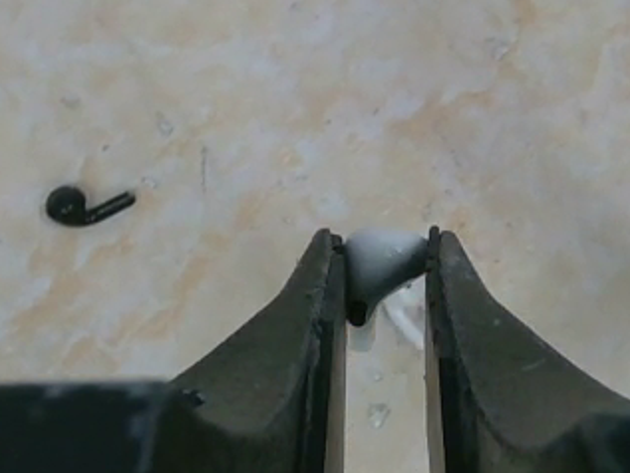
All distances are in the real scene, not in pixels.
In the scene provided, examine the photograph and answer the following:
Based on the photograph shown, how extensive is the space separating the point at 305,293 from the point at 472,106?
0.250 m

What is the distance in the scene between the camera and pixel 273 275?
0.319 meters

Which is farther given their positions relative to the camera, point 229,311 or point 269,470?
point 229,311

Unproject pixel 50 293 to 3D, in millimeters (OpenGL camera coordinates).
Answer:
(-99, -21, -307)

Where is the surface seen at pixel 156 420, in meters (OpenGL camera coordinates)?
(-0.008, -0.009, -0.039)

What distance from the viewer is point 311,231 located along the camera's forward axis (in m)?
0.324

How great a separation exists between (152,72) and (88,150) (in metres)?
0.041

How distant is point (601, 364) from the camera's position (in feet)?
1.079

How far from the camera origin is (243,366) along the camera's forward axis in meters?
0.087

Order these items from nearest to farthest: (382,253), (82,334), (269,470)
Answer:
(269,470)
(382,253)
(82,334)

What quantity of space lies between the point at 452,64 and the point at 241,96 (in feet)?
0.316

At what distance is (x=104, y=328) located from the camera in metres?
0.307

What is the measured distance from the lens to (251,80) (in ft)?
1.089

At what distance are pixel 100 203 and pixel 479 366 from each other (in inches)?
9.83

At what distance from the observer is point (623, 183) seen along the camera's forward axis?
1.132 ft

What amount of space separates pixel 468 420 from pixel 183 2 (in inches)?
11.80

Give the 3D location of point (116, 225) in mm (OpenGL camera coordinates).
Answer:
(-77, 5, -315)

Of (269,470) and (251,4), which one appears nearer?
(269,470)

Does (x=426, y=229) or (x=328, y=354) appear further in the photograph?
(x=426, y=229)

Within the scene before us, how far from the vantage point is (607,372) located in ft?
1.079

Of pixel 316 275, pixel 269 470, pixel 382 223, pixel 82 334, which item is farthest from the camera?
pixel 382 223

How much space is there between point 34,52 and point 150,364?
0.443ft

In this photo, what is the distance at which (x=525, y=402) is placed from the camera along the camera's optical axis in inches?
2.89
